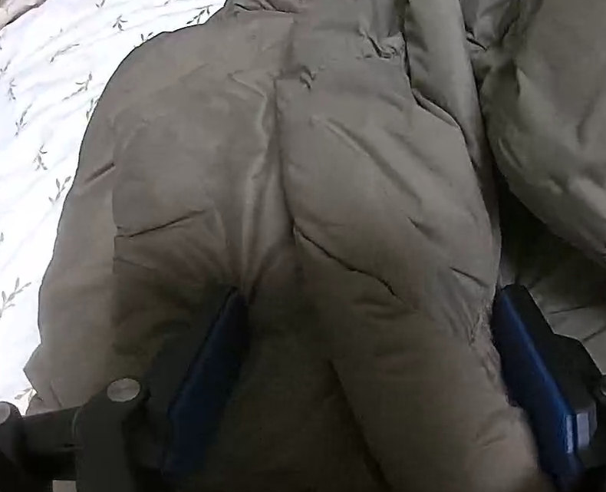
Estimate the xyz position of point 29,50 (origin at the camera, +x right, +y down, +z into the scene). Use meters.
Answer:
(-0.251, -0.159, 0.343)

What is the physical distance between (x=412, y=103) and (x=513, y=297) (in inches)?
2.12

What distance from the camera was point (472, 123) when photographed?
10.7 centimetres

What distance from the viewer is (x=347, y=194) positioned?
0.10m

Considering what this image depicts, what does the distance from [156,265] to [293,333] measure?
1.74 inches

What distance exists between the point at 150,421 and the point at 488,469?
0.191 ft

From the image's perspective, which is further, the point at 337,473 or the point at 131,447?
the point at 337,473

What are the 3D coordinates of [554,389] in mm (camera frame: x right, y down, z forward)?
(43, 27, 72)

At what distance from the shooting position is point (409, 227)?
0.323 ft

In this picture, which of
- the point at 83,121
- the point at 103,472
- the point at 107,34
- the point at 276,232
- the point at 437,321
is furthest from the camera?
the point at 107,34

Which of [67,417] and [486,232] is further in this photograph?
[486,232]

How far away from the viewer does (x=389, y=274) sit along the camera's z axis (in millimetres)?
95

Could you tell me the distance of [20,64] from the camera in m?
0.34

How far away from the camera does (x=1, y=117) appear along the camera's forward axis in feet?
1.02

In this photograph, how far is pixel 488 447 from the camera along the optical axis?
7.3 cm

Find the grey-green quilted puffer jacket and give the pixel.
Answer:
[605,89]

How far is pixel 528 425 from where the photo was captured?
7.6 cm

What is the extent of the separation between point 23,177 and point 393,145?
0.856 ft
